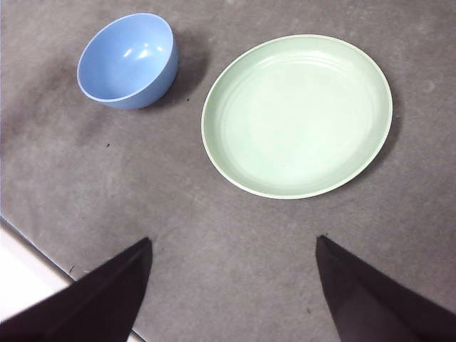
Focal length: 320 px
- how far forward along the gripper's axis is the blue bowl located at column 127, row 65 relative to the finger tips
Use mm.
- 372 mm more.
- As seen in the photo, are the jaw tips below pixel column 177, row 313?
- No.
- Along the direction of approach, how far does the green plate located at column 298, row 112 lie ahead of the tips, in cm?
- Approximately 26.0 cm.
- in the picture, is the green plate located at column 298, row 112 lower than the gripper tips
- No.
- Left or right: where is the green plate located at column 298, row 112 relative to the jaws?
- That's right.
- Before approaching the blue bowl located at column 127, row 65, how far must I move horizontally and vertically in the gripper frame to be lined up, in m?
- The gripper should go 0.150 m to the left and 0.045 m up.
